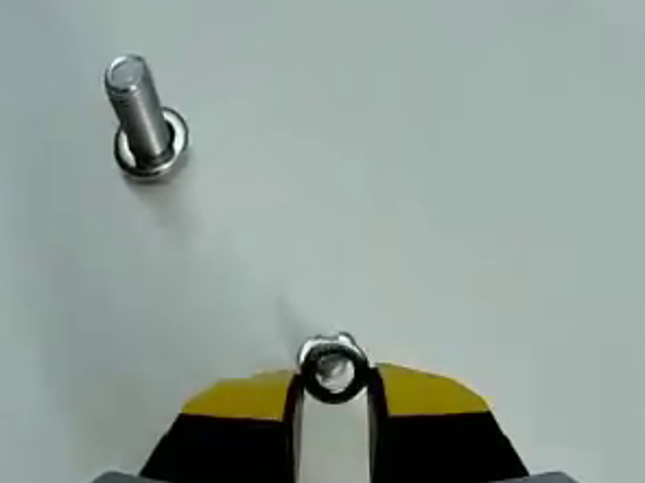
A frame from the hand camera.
depth of the point at (613, 121) (metres): 0.260
the point at (506, 160) to the point at (224, 324) depth separation (metres): 0.044
line length the point at (416, 317) to the point at (613, 121) (metres): 0.198
the point at (490, 191) depth (from camera) (metres): 0.230
Distance (the point at (490, 191), the point at (613, 414)) (metres): 0.140
camera distance the point at (613, 414) minus the point at (204, 411) (metres): 0.107
the point at (416, 317) depth (from camera) (metres): 0.203
